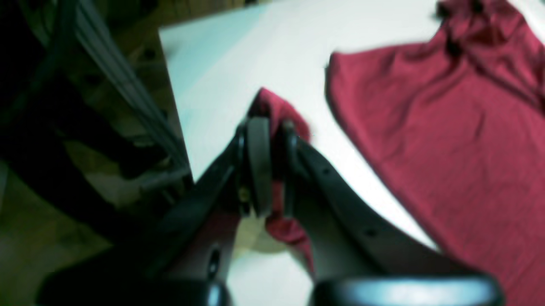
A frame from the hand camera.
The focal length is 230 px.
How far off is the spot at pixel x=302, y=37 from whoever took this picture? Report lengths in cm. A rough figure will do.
34 centimeters.
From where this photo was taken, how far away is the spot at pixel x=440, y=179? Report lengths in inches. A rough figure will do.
9 inches.
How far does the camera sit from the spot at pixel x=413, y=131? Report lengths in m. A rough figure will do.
0.24 meters.
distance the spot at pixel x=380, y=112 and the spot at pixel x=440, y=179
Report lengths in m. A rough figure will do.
0.09 meters.
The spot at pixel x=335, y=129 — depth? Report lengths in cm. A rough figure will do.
26 centimeters.
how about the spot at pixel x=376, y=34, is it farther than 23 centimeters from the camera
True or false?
True.
